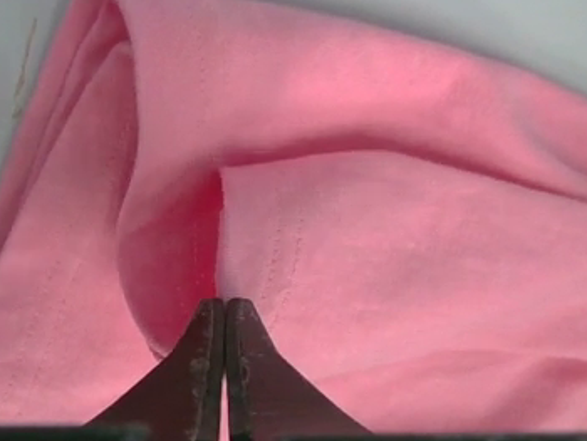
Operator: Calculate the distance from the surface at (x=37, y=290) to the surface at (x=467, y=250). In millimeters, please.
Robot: 123 mm.
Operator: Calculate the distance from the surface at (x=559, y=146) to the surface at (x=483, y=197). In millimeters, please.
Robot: 40 mm.
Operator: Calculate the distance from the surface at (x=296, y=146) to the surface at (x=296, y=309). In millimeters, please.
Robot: 44 mm.
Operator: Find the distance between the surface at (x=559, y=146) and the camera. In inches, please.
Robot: 8.6 in.
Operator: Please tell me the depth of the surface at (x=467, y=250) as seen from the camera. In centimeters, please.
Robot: 19.6 cm.
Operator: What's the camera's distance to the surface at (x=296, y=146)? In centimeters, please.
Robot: 17.9 cm.
